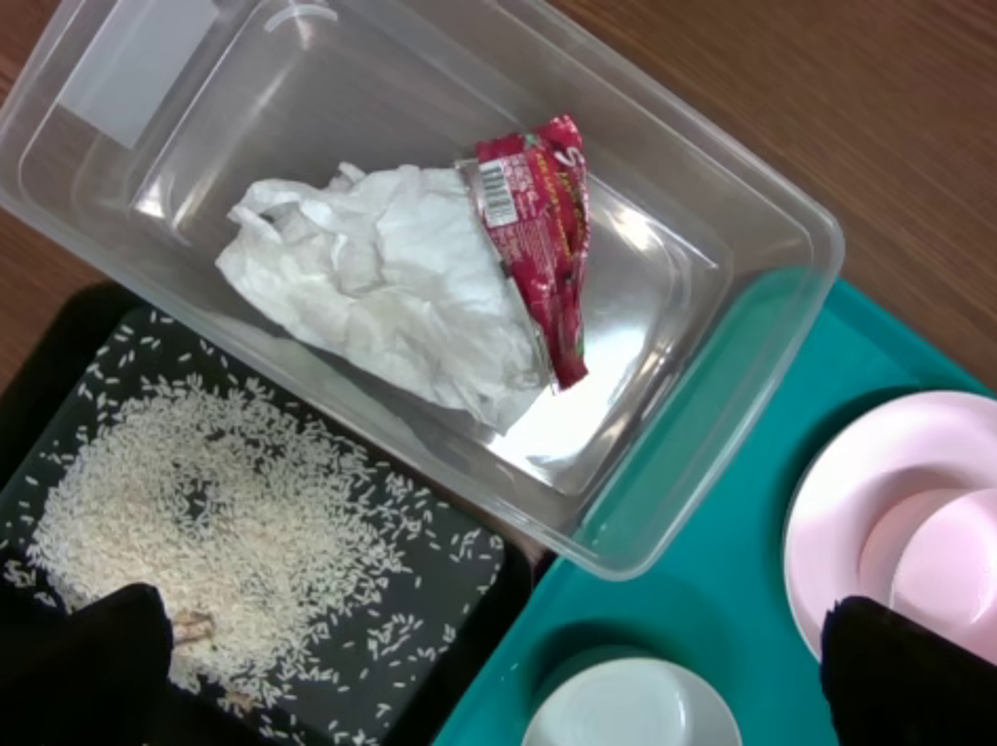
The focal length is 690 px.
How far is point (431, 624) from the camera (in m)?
0.386
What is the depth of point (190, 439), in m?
0.368
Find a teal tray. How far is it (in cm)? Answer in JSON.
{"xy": [700, 612], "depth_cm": 40.2}
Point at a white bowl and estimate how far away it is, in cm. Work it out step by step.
Pixel: (635, 709)
Edges: (538, 708), (728, 708)
Apparent size = 728 − 538 = 190 px
Physical size ≈ 10.6 cm
Depth = focal length × physical size / apparent size = 690 × 10.6 / 190 = 38.5 cm
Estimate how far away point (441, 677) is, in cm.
38.8
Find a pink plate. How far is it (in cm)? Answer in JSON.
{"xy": [941, 441], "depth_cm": 40.0}
